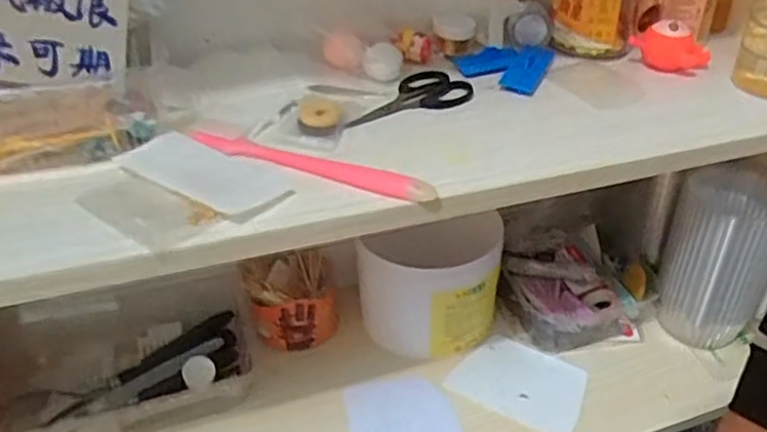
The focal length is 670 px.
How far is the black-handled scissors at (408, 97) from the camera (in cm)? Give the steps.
Edges: (345, 124), (472, 98)
True size across the view: about 10.2 cm
Size in the image = sqrt((472 - 345)^2 + (124 - 98)^2) = 130 px
Distance from the camera = focal length * true size / size in the image = 670 * 10.2 / 130 = 52.6 cm
